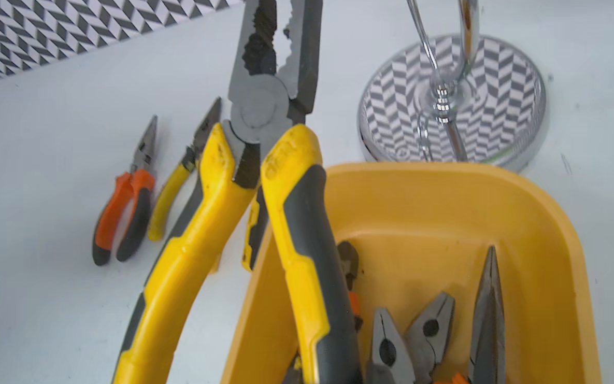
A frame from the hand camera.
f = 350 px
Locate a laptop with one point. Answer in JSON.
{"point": null}
